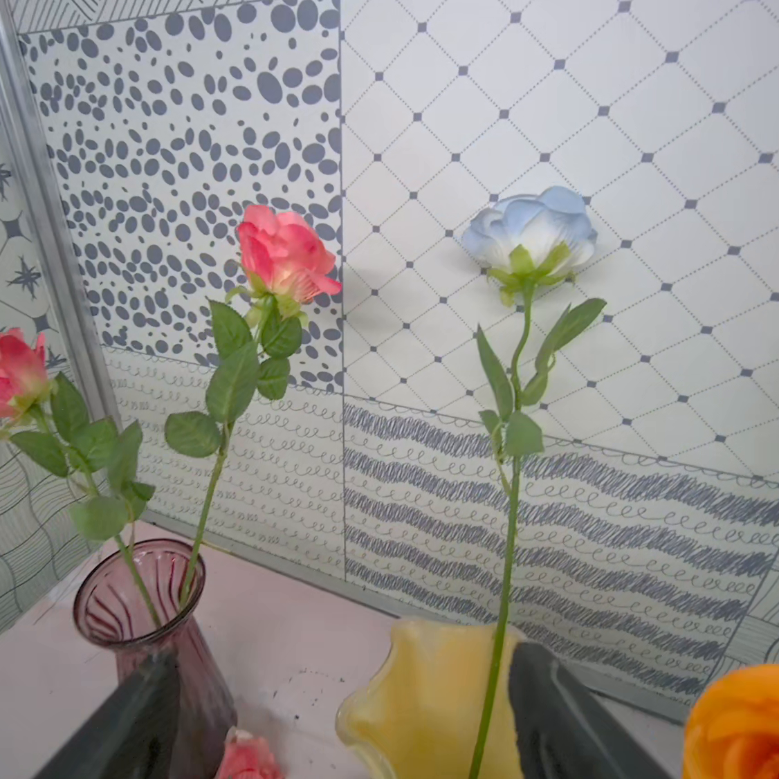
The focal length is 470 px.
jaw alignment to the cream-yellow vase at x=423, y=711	right by 5.6 cm, then down by 23.1 cm
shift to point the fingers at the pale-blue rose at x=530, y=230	right by 13.0 cm, then up by 4.5 cm
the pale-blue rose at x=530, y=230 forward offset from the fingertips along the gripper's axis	27.9 cm
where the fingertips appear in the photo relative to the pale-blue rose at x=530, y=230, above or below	below
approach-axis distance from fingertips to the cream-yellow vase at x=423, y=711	13.7 cm
